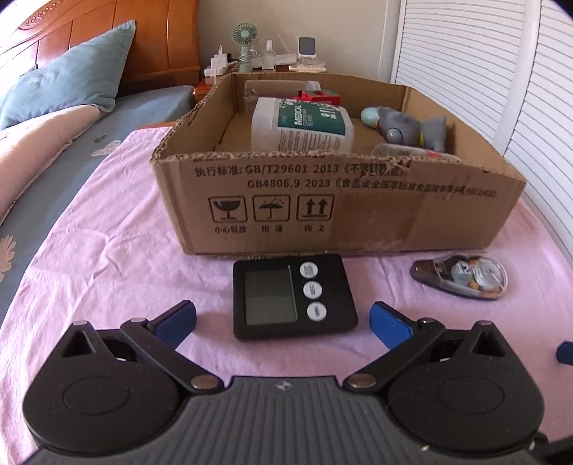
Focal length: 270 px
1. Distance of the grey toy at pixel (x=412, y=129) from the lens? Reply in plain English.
Estimated at 21.8 cm.
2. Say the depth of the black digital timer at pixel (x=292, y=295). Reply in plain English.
Depth: 14.9 cm.
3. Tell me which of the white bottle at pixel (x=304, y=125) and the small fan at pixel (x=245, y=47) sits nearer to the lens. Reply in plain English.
The white bottle is nearer.
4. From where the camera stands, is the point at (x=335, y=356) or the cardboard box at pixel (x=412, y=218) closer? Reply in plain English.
The point at (x=335, y=356), it seems.
